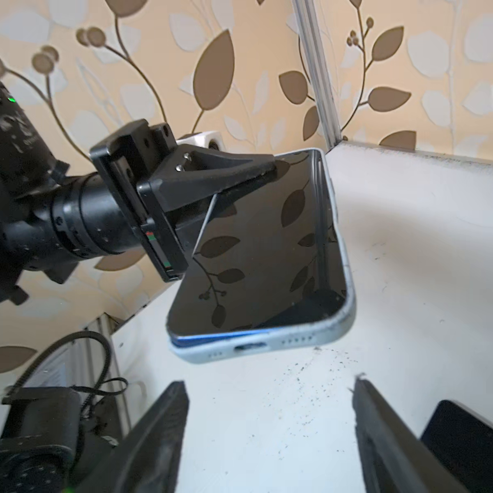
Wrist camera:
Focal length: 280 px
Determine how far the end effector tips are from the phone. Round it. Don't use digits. Six centimetres
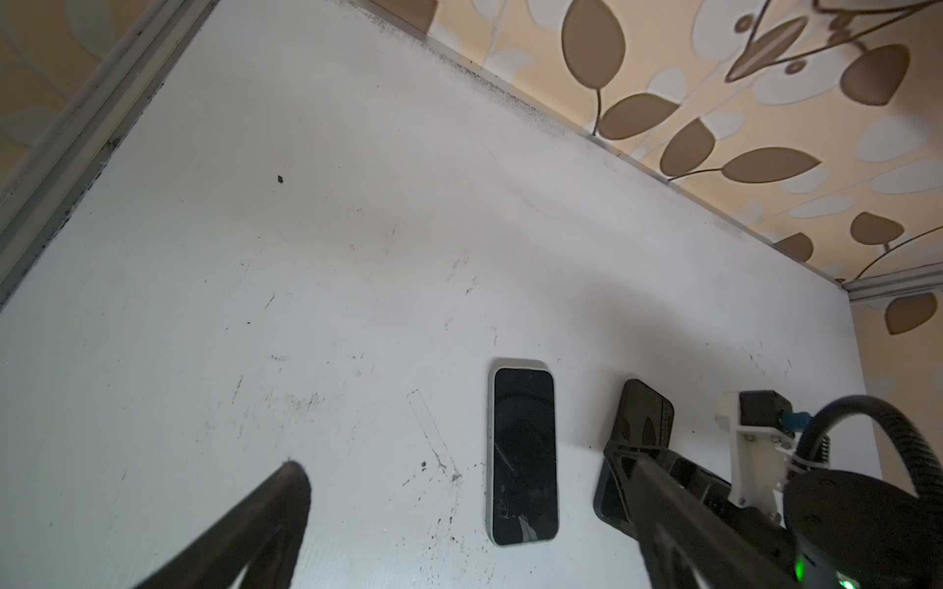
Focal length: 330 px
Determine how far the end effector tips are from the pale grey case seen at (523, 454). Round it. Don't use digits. Twenty-five centimetres
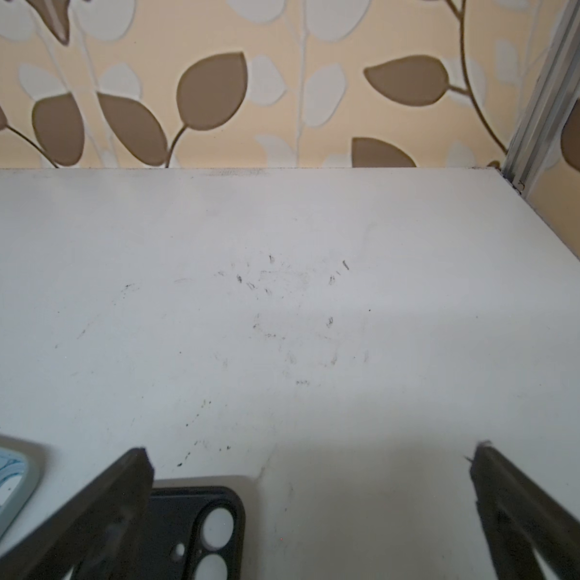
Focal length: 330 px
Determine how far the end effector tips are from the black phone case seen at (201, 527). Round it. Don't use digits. Eleven centimetres
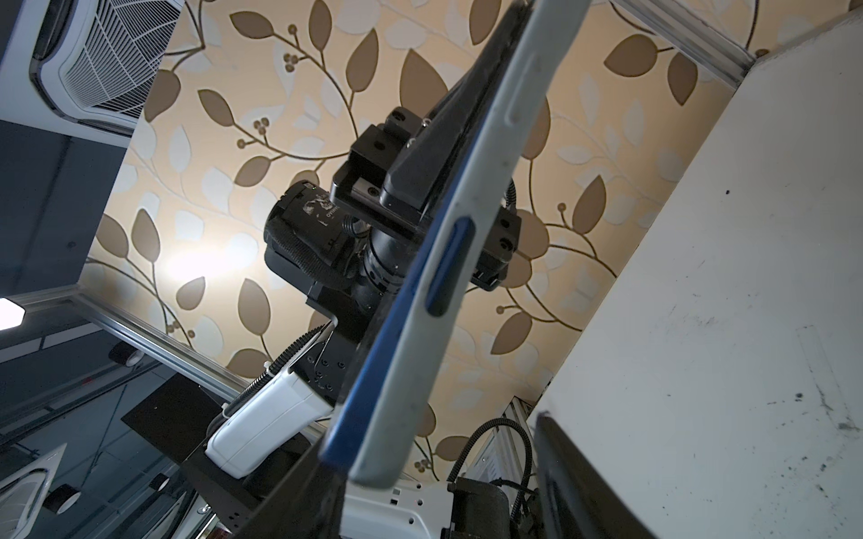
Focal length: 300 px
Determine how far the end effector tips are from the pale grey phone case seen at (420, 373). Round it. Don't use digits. Four centimetres
